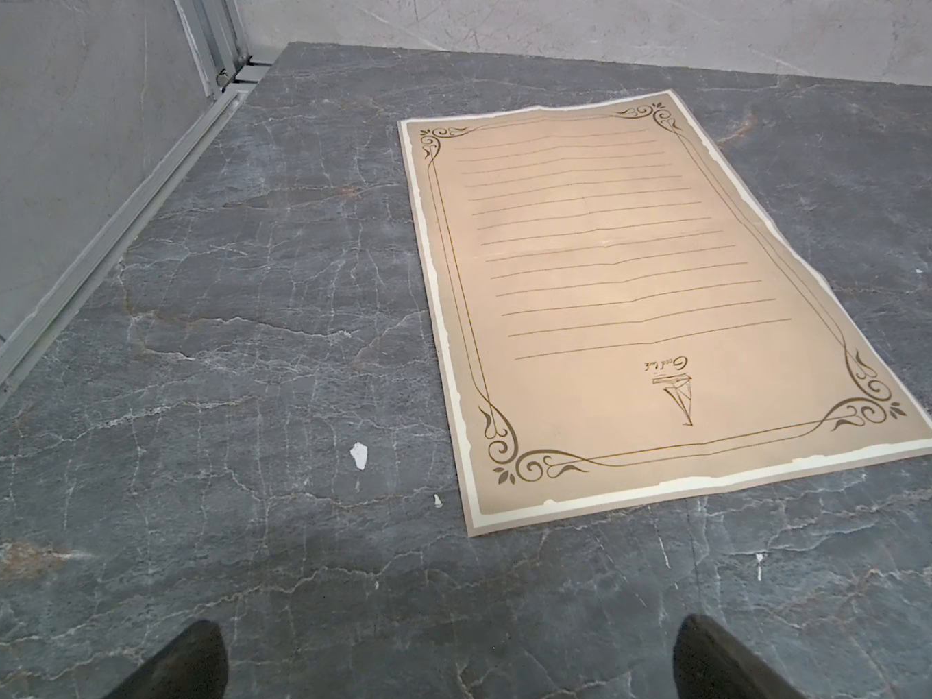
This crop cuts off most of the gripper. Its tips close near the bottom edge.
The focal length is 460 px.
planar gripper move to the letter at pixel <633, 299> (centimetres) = right: 8.9 and up: 2.6
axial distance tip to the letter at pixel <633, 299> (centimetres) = 14.9
